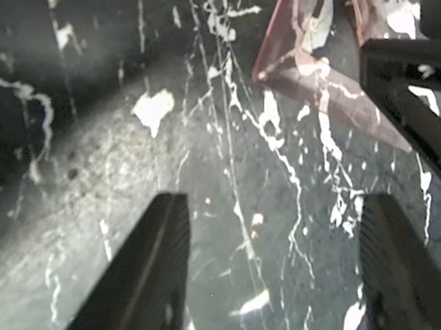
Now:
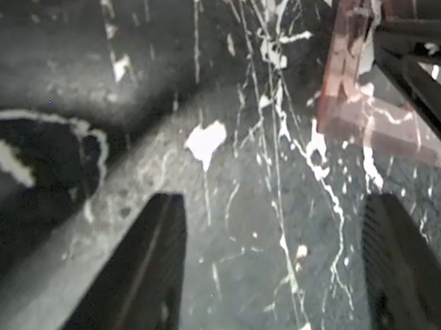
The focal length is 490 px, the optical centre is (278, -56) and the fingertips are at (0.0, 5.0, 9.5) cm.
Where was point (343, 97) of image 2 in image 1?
[295, 71]
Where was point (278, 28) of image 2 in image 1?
[225, 2]
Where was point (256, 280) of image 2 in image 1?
[211, 246]
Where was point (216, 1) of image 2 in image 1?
out of view
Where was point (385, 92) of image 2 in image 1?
[341, 67]
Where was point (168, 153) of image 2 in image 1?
[114, 118]
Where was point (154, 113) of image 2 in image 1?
[99, 80]
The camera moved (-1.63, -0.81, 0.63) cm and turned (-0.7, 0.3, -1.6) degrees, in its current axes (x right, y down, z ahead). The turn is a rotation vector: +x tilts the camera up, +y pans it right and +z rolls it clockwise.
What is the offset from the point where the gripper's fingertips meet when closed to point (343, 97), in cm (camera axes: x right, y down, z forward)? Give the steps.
In image 1: (295, 71)
Lens distortion: small
Without the rotation = (295, 71) rotated by (0.7, -0.3, 1.6) degrees = (289, 65)
Shift in x = 289 − 343 = -54 px
Pixels from centre = 289 − 278 = 11 px
Depth = (focal length × move right − pixels from centre × move ahead) / shift = (490 × (-1.63) − 11 × 0.63) / (-54) = (-798.7 − 6.93) / (-54) = -805.63 / (-54) = 14.9 cm
Right of the camera ≈ 2.0 cm
Down from the camera ≈ 4.4 cm
Offset = (right, down, depth) − fingertips = (2.0, 4.4, 14.9) − (0.0, 5.0, 9.5) = (2.0, -0.6, 5.4) cm
Is that point where the fingertips would close? no
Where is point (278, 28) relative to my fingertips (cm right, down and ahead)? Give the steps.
In image 1: (225, 2)
Lens distortion: small
Without the rotation = (225, 2) rotated by (0.7, -0.3, 1.6) degrees = (221, -6)
Shift in x = 221 − 278 = -57 px
Pixels from centre = 221 − 278 = -57 px
Depth = (focal length × move right − pixels from centre × move ahead) / shift = (490 × (-1.63) − (-57) × 0.63) / (-57) = (-798.7 − (-35.91)) / (-57) = -762.79 / (-57) = 13.4 cm
Right of the camera = (x − centre x) × depth / focal length = (278 − 278) × 13.4 / 490 = 0.0 cm
Down from the camera = (y − centre y) × depth / focal length = (28 − (-56)) × 13.4 / 490 = 2.3 cm
Offset = (right, down, depth) − fingertips = (0.0, 2.3, 13.4) − (0.0, 5.0, 9.5) = (0.0, -2.7, 3.9) cm
Is that point where the fingertips would close? no
